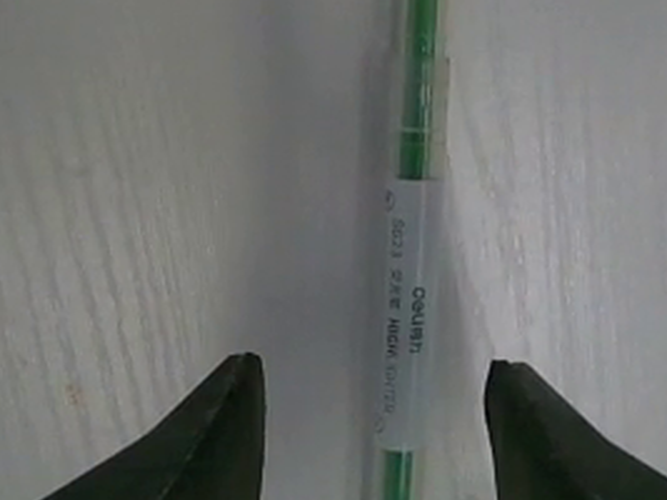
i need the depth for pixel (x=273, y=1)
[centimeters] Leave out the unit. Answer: 16.3
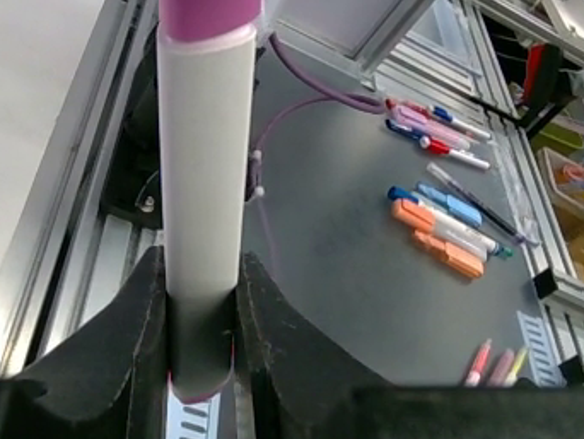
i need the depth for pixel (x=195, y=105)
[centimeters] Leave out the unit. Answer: 8.9
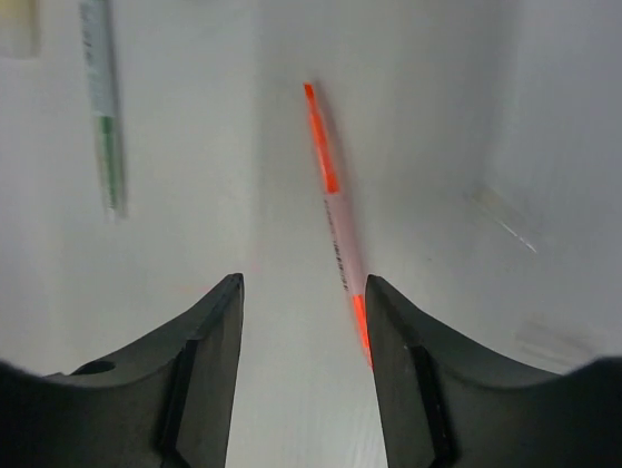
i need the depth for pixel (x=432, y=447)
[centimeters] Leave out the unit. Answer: 7.0
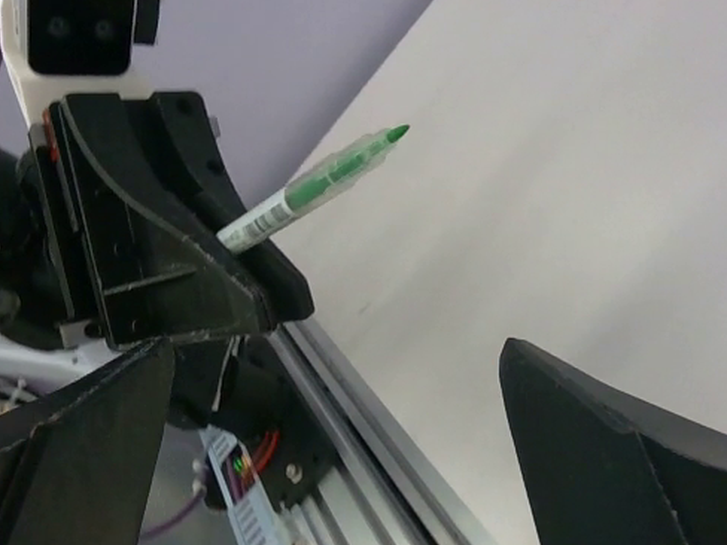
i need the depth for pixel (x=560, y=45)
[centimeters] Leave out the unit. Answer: 53.4
